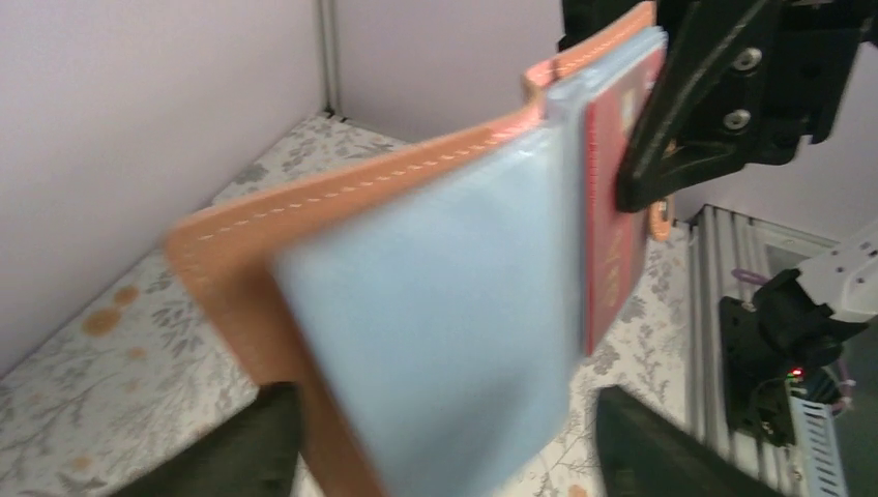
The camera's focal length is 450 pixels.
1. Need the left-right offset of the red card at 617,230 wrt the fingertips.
right: 2.0 inches
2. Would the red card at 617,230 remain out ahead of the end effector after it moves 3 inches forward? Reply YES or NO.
NO
